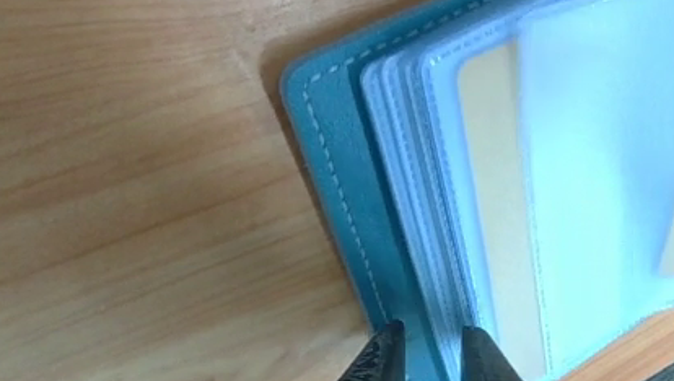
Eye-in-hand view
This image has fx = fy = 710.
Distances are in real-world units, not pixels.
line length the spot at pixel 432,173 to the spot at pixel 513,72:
2.2 cm
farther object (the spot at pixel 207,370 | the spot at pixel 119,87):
the spot at pixel 207,370
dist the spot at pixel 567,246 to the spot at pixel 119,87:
9.0 cm
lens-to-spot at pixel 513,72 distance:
11.9 cm
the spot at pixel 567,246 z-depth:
14.3 cm
